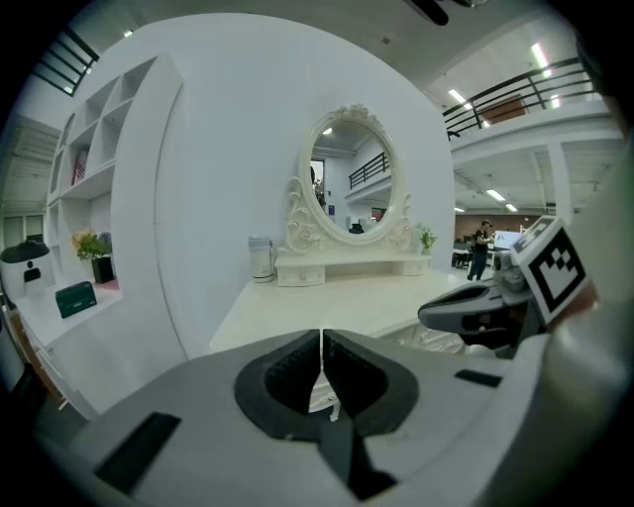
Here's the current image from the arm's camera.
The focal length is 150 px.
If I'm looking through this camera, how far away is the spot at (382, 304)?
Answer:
The spot at (382, 304) sits about 40.0 centimetres away.
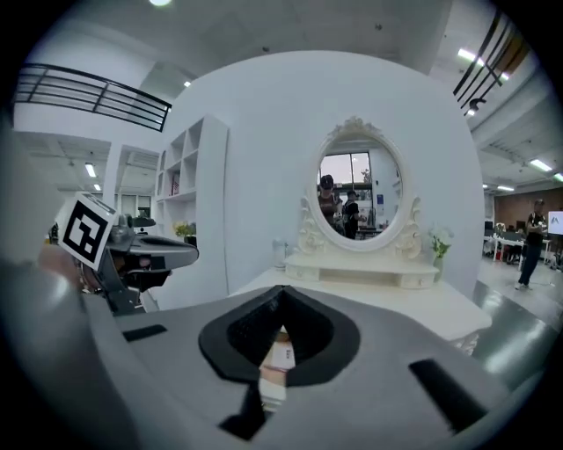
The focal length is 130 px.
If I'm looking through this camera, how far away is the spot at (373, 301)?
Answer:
The spot at (373, 301) sits about 39.4 centimetres away.
